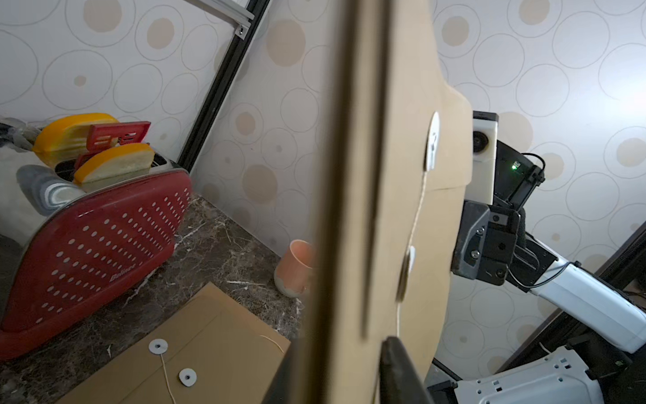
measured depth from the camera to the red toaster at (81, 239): 358 millimetres.
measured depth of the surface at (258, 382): 505 millimetres.
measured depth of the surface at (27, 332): 371 millimetres.
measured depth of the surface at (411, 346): 147 millimetres.
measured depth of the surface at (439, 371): 787 millimetres.
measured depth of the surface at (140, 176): 426 millimetres.
